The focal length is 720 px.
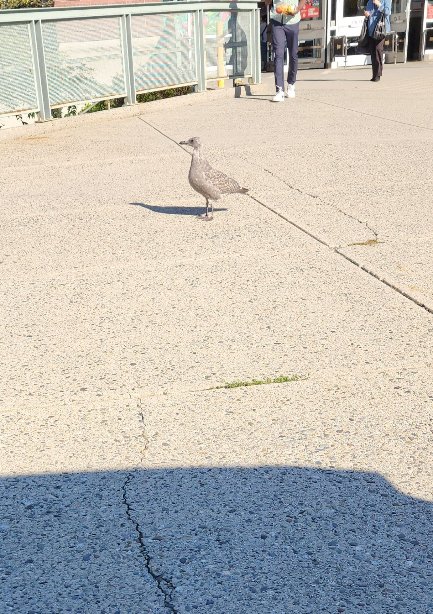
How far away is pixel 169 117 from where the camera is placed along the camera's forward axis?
13055mm

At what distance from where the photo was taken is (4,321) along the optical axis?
15.4 ft

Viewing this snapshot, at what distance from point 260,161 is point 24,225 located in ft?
11.3

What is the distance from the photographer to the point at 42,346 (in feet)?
14.2

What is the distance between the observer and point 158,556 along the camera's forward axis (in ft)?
8.66

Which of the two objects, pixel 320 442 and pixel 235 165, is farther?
pixel 235 165

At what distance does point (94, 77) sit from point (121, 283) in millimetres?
8175

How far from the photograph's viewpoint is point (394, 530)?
2756mm

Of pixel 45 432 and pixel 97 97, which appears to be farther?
pixel 97 97

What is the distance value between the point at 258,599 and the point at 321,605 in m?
0.21

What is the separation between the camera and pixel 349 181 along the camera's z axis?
315 inches

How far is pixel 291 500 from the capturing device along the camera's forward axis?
2.94 meters

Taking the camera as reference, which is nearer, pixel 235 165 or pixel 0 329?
pixel 0 329

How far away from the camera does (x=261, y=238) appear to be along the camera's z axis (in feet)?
20.3

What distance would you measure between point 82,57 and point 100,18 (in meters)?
0.80

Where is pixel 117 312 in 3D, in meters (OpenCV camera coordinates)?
(-0.65, 0.04, 4.78)

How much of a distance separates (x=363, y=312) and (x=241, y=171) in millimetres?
4301

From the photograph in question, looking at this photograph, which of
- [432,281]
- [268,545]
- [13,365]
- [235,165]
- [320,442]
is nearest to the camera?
[268,545]

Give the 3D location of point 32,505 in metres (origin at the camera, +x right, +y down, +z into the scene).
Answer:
(-0.75, 0.81, 2.95)

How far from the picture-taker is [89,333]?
448cm

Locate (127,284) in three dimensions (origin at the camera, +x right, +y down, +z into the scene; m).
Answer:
(-0.65, -0.17, 5.28)

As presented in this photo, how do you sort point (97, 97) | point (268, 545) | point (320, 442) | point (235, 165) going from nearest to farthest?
point (268, 545) < point (320, 442) < point (235, 165) < point (97, 97)

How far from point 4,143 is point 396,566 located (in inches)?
393
